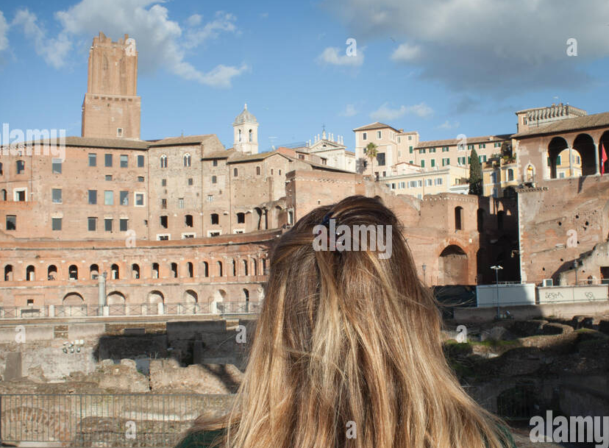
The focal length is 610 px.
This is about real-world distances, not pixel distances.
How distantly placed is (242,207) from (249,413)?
2510 inches

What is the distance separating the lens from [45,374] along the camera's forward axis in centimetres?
2893

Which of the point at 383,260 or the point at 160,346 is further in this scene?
the point at 160,346

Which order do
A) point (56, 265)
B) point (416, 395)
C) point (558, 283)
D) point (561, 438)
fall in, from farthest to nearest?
point (56, 265)
point (558, 283)
point (561, 438)
point (416, 395)

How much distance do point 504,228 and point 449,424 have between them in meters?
59.3

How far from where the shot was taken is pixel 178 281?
5770 cm

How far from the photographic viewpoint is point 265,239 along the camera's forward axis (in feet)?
178

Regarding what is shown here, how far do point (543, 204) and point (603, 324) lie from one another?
24.9 m

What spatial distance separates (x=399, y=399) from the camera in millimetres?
1556

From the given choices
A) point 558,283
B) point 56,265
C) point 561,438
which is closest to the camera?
point 561,438

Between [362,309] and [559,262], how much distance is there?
49.4 metres

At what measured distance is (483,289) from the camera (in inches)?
1351

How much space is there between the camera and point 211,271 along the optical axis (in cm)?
5759

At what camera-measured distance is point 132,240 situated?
6002 cm

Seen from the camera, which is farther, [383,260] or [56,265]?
[56,265]

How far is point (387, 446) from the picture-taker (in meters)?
1.46

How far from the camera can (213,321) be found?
32.8 m

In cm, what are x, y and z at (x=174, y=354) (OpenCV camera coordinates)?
(-643, 654, 3044)

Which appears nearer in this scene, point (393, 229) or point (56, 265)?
point (393, 229)

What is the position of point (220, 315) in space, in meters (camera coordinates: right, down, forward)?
(-5.37, 5.88, 39.20)

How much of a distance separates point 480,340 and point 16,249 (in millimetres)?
43879

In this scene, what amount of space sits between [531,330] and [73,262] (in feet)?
142

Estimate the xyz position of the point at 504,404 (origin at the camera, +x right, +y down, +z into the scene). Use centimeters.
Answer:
(524, 471, 1525)
